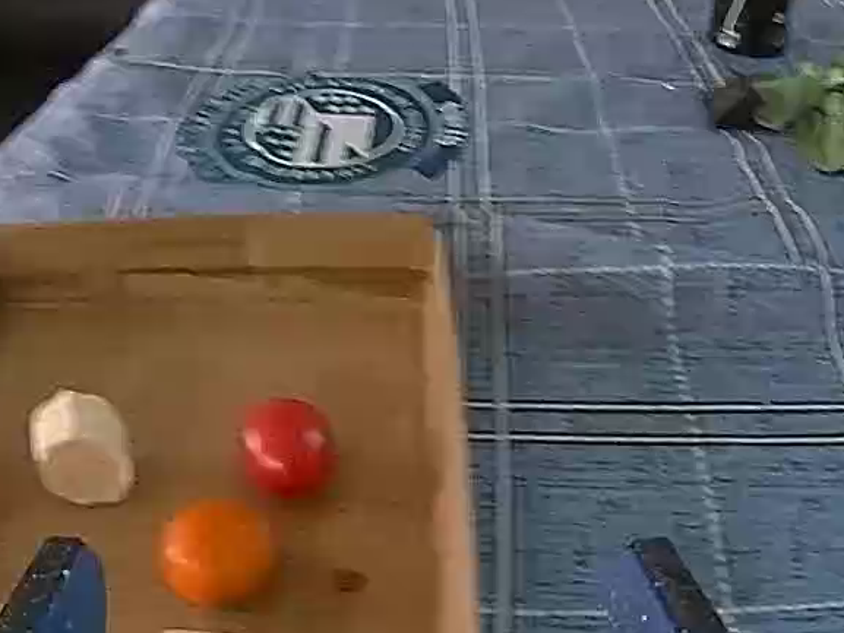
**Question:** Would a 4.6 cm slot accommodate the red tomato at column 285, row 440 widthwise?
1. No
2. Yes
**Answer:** 2

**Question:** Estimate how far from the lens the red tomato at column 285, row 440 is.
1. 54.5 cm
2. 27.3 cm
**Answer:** 2

